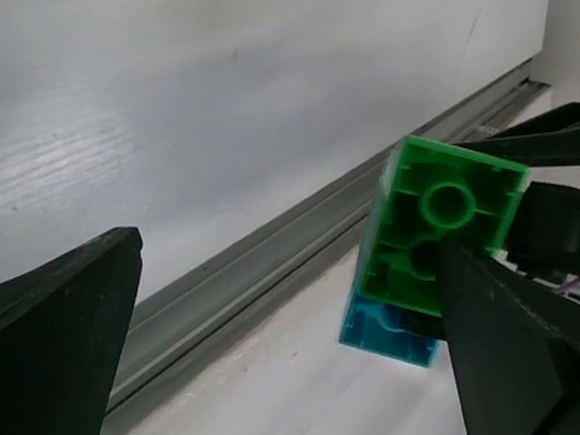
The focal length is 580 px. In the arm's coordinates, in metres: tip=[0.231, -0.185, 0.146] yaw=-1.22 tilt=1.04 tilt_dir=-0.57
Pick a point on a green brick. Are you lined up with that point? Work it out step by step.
Green brick: pixel (444, 190)
Going straight down, the gripper lands at: (18, 154)
Error right in the picture: about 0.029 m
Error up in the picture: about 0.013 m (measured in the arm's xy plane; from this camera angle, the point appears below the landing spot)
Picture right, in the arm's axes = (cos(yaw), sin(yaw)) = (cos(-1.22), sin(-1.22)) = (0.344, -0.939)
Picture up, in the arm's axes = (-sin(yaw), cos(yaw)) = (0.939, 0.344)
Move = error right * picture right + error up * picture up = 0.029 * (0.344, -0.939) + 0.013 * (0.939, 0.344) = (0.022, -0.023) m
Target = tip + move = (0.231, -0.185) + (0.022, -0.023) = (0.253, -0.208) m
Length of the move = sqrt(0.022^2 + (-0.023)^2) = 0.032 m
Lined up (within 0.02 m)? 0.032 >= 0.02, so no
